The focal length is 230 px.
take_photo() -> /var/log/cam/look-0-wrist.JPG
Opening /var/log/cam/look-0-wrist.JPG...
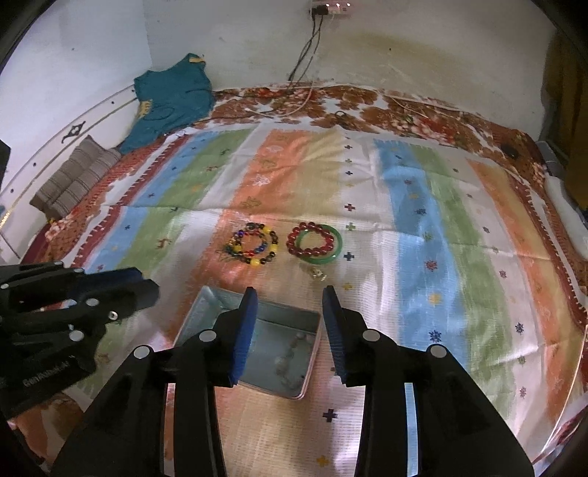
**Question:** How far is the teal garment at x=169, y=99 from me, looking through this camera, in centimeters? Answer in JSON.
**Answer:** {"result_cm": 73.7}

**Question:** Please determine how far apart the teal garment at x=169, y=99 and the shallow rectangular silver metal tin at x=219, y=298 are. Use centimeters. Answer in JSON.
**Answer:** {"result_cm": 95.2}

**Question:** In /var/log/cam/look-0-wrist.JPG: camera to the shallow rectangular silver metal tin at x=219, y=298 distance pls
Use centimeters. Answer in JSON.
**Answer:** {"result_cm": 25.7}

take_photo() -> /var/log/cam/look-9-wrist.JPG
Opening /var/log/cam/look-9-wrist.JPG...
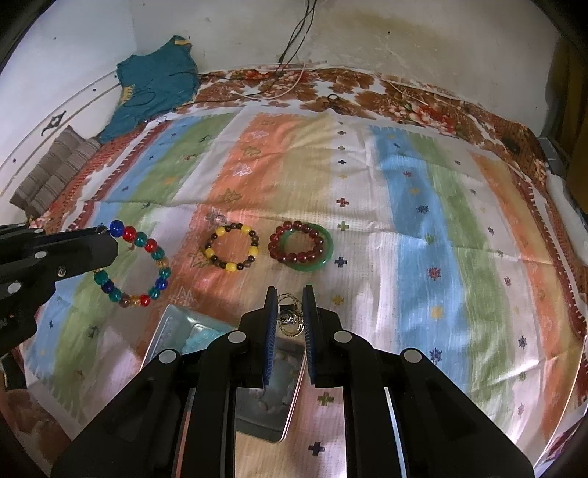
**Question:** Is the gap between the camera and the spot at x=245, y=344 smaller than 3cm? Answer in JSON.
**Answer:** {"result": false}

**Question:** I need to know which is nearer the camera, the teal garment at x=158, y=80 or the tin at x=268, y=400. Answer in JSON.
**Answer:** {"result": "tin"}

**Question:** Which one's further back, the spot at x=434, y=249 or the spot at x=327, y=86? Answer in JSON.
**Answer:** {"result": "spot at x=327, y=86"}

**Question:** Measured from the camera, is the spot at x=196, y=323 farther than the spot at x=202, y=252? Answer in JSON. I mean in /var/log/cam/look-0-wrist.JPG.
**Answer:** {"result": false}

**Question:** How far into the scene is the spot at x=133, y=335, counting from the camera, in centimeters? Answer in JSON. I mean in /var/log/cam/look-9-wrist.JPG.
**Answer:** {"result_cm": 21.4}

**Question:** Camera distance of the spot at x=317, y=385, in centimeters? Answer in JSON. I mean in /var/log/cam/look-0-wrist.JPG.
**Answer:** {"result_cm": 21.4}

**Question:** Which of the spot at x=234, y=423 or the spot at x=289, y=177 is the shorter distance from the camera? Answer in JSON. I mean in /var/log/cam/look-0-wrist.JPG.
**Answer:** {"result": "spot at x=234, y=423"}

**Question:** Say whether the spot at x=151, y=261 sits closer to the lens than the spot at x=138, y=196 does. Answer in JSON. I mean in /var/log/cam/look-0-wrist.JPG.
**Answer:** {"result": true}

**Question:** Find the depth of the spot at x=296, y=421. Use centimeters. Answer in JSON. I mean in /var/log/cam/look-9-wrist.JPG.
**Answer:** {"result_cm": 17.1}

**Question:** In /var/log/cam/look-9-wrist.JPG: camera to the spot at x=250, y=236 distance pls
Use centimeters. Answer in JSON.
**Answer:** {"result_cm": 31.9}

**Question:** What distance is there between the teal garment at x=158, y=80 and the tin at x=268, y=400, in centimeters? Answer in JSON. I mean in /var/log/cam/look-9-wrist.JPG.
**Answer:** {"result_cm": 106.6}

